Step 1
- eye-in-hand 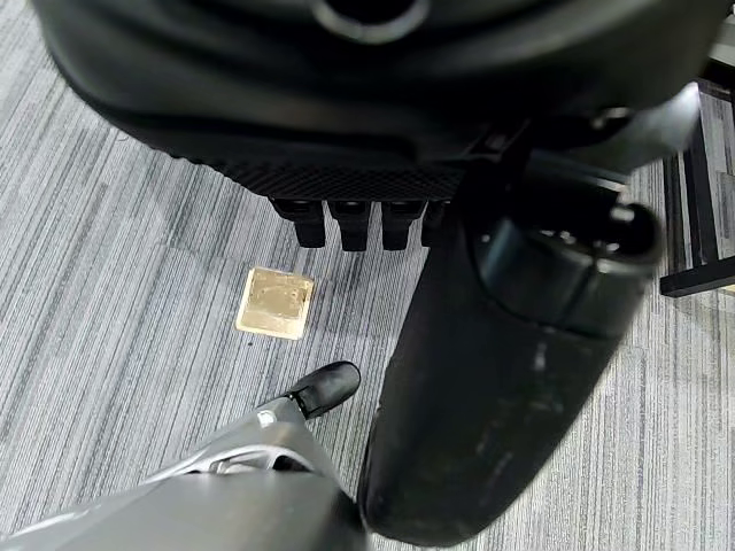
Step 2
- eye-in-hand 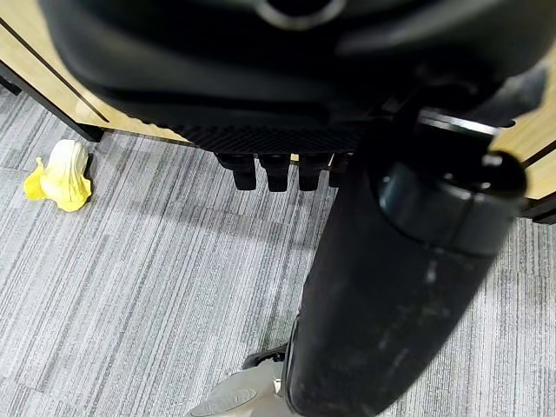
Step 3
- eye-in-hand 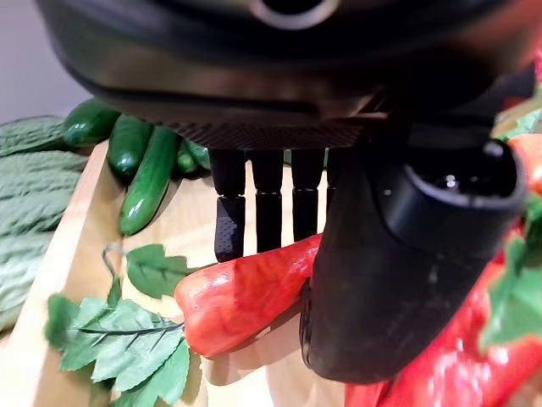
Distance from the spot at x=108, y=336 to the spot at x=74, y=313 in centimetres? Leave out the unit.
1.9
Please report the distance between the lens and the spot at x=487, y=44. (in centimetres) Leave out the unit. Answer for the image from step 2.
4.2
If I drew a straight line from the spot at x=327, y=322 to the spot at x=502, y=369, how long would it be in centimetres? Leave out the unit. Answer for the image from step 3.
6.5
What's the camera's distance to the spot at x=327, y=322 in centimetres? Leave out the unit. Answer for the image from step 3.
7.3
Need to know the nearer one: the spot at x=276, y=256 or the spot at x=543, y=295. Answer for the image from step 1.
spot at x=543, y=295
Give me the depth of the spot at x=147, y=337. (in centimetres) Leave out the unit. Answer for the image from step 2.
60.4
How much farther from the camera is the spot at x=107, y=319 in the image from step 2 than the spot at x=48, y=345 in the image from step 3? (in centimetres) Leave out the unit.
52.5
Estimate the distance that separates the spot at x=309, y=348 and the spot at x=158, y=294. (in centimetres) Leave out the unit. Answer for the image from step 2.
65.5
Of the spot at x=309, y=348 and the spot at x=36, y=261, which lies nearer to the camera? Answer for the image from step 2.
spot at x=309, y=348
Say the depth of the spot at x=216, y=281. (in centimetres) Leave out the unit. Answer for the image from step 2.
62.8
